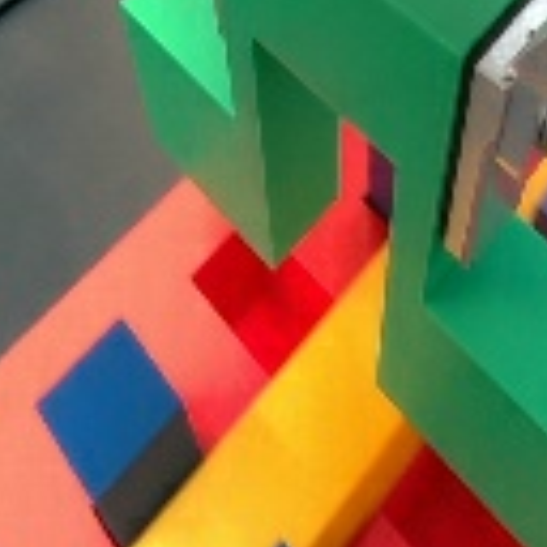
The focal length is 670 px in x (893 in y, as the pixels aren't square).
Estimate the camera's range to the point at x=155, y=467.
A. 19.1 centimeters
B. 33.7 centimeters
A
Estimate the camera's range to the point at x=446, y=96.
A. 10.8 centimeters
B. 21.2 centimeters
A
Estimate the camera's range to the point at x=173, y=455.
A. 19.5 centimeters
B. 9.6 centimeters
A
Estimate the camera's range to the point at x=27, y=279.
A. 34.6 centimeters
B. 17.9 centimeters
A
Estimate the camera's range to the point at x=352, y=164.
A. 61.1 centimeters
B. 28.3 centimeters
B
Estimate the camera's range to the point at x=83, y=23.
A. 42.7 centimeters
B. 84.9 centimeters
A
